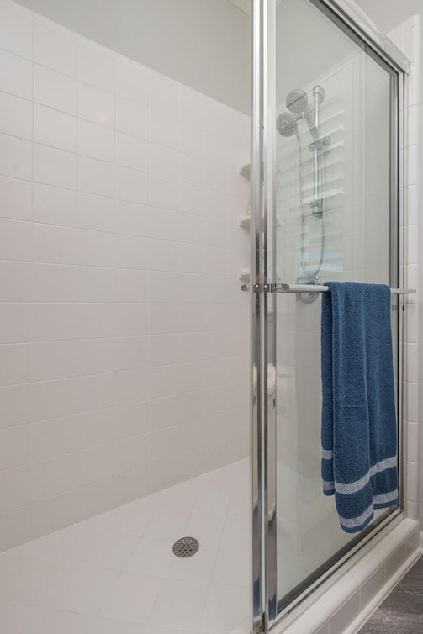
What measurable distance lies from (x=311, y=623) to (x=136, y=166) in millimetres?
1705

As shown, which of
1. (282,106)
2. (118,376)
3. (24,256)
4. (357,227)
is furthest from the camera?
(118,376)

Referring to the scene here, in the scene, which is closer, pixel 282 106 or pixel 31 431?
pixel 282 106

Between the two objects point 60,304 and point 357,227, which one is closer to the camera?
point 357,227

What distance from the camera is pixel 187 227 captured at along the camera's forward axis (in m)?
1.69

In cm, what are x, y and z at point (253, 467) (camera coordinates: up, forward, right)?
(-37, 83, 10)

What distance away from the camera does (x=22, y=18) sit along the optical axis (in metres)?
1.24

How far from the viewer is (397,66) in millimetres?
1160

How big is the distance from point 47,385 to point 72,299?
346 millimetres

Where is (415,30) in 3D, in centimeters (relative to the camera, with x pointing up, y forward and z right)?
(105, 116, 75)

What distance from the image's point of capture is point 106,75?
1430 millimetres

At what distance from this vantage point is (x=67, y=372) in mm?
1409

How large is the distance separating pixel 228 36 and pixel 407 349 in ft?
6.06

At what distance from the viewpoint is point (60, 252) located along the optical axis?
1.37 meters

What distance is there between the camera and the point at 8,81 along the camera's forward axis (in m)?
1.23

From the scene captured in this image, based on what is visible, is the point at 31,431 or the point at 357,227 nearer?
the point at 357,227

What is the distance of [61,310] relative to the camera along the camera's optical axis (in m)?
1.39

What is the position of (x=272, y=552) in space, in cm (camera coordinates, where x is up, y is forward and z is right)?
(-59, 86, 16)

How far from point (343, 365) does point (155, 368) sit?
98 cm

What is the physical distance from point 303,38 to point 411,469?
1477 mm

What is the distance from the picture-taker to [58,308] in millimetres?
1380

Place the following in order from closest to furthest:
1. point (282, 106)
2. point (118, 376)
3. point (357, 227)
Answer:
point (282, 106) → point (357, 227) → point (118, 376)

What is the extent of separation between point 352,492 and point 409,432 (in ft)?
1.79
